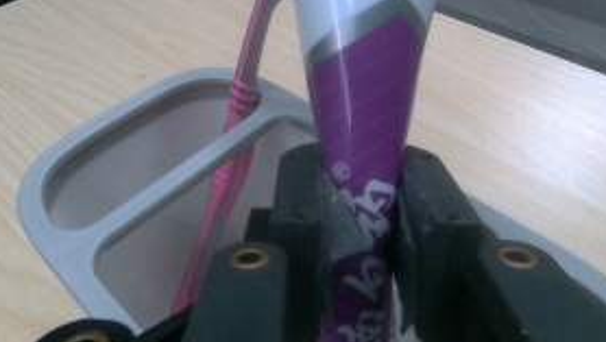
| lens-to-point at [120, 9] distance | 40.0 centimeters |
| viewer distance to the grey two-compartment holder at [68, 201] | 12.8 centimeters |
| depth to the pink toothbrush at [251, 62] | 13.9 centimeters |
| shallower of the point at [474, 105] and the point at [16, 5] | the point at [474, 105] |
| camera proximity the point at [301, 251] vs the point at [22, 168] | the point at [301, 251] |
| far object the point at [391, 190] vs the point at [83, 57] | the point at [83, 57] |
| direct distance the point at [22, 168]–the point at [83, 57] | 11.1 centimeters |
